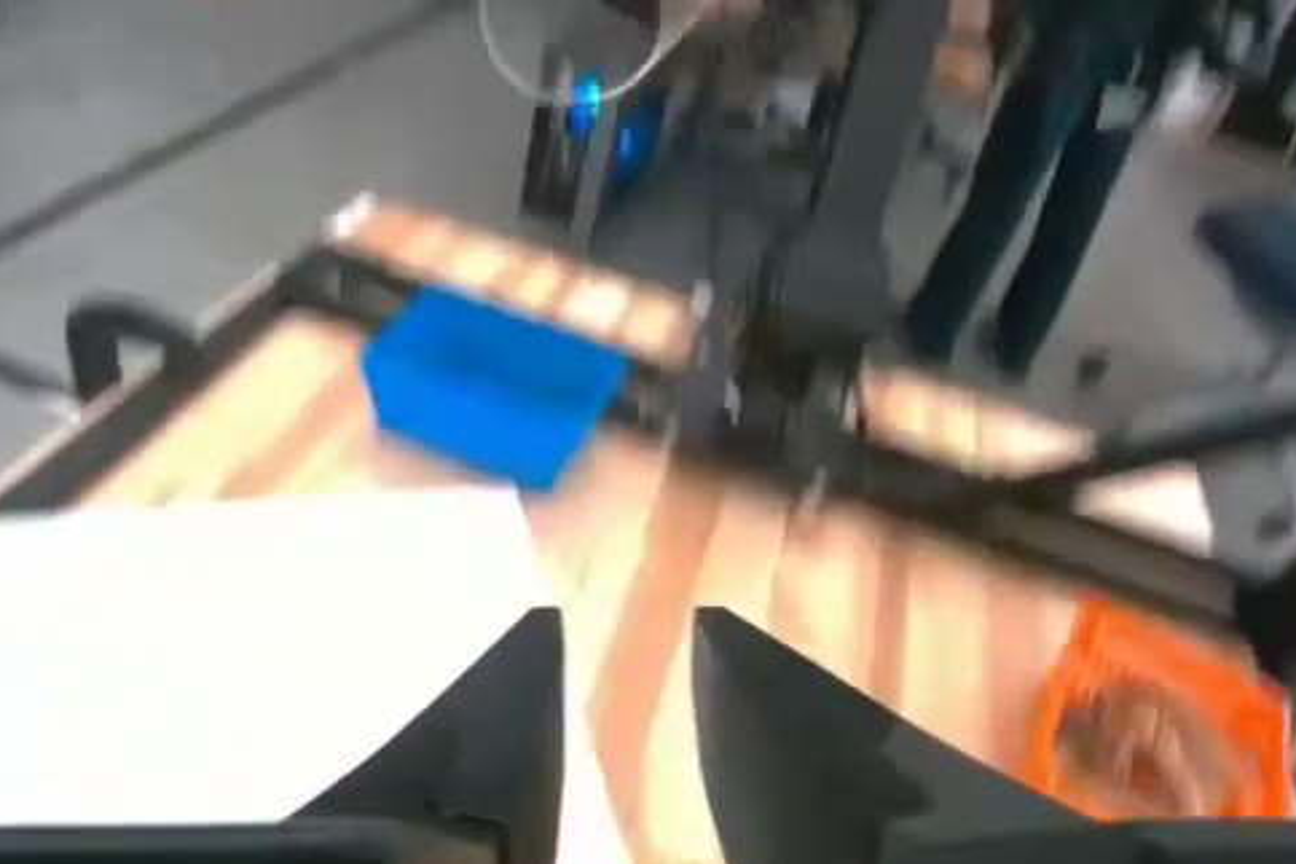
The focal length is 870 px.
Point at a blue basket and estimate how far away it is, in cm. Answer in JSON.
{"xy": [513, 427], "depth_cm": 53.6}
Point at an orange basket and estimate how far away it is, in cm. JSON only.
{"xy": [1128, 648], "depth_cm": 50.5}
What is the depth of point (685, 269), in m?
2.40
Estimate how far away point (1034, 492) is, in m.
0.57
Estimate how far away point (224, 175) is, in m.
2.64
